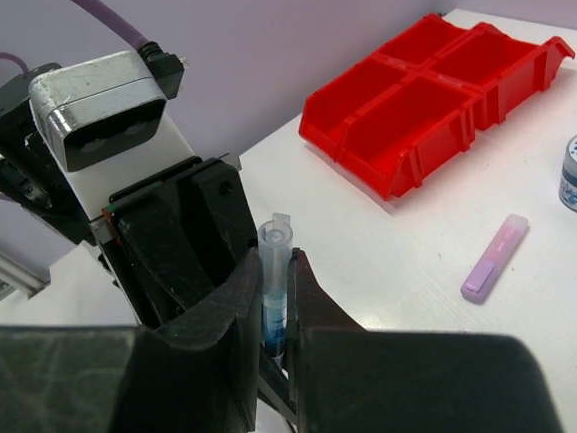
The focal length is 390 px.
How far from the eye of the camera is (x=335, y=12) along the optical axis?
2.470 feet

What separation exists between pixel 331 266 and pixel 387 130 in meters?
0.235

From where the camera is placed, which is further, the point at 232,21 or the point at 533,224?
the point at 232,21

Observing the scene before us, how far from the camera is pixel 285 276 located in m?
0.112

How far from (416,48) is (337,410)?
0.764 m

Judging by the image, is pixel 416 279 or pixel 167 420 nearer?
pixel 167 420

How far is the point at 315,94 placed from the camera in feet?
2.137

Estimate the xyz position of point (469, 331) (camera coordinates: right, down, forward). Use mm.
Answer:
(184, 117, 397)

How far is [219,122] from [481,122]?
0.460 metres

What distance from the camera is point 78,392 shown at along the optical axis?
0.031 metres

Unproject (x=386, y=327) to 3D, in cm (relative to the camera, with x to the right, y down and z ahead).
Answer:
(10.8, 12.3, 43.5)

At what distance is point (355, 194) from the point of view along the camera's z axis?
58.1cm

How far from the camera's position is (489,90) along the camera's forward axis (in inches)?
19.82

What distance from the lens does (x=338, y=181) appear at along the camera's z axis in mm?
612

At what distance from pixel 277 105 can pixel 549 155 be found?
492 millimetres

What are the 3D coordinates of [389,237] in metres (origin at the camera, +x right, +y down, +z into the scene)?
(0.131, 0.027, 0.509)

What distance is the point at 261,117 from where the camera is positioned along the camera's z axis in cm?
79.3

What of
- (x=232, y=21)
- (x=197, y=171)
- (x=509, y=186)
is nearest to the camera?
(x=197, y=171)

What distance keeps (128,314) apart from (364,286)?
36.1 centimetres

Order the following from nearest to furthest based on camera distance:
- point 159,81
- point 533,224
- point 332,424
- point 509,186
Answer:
1. point 332,424
2. point 159,81
3. point 533,224
4. point 509,186

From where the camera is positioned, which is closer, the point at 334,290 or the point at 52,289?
the point at 334,290

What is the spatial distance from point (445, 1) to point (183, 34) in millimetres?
567

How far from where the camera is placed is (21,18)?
1.759 feet
